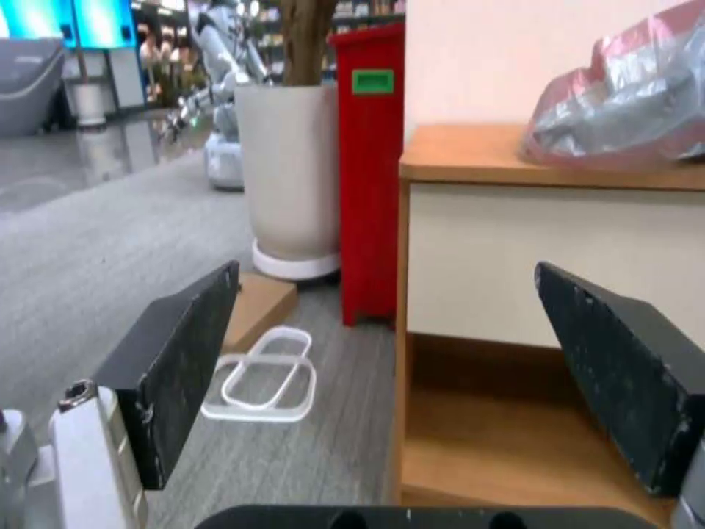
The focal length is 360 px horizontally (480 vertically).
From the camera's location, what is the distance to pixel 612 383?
0.091 meters

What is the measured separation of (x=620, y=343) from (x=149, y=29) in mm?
6946

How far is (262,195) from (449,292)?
76.0 cm

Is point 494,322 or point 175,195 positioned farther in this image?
point 175,195

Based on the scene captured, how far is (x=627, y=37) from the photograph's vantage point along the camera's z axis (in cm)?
46.7

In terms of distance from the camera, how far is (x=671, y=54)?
382mm

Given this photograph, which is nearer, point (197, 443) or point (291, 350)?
point (197, 443)

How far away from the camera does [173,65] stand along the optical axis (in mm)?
5784

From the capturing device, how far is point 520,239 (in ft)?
1.312

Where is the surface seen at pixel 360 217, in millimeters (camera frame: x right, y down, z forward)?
(21, -90, 931)

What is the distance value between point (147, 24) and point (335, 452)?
6570 mm

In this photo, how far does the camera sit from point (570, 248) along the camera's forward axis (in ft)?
1.280

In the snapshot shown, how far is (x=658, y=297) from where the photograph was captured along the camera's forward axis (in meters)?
0.386

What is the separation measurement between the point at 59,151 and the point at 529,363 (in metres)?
4.445

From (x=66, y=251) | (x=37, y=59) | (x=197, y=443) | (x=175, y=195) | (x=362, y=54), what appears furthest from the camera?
(x=37, y=59)

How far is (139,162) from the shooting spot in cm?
302.8

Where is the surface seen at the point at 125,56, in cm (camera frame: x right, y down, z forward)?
(-340.6, -234.2, 539.5)

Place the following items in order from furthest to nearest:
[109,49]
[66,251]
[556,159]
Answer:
[109,49]
[66,251]
[556,159]

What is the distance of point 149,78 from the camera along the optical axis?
18.882 ft

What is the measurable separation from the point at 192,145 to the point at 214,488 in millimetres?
3388

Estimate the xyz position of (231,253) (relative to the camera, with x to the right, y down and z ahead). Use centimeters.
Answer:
(-49.3, -3.2, 147.9)

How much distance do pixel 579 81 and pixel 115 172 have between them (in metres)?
3.189

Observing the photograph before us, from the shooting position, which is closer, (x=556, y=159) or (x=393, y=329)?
(x=556, y=159)
